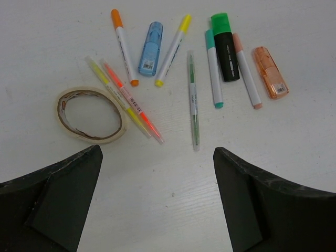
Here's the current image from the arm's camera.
Operator: For my lab report, what is the width of the stubby salmon pink highlighter at pixel (270,72) in millimeters?
Robot: 26 mm
Operator: Guess the length of the stubby salmon pink highlighter at pixel (270,72). Give it in millimeters.
Robot: 85 mm
Operator: For a two-finger grasp, how wide is the stubby light blue highlighter at pixel (151,48) in millimeters?
Robot: 25 mm
Operator: How far is the thin pink pen at pixel (133,103) from me, looking through this camera in millimeters?
Robot: 301 mm
